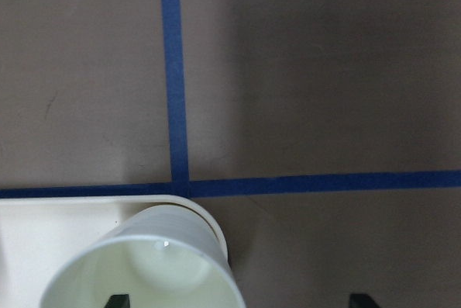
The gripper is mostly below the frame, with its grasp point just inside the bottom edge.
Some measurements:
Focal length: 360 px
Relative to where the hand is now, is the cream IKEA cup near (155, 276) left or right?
Left
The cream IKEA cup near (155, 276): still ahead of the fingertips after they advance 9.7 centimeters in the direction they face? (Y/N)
N
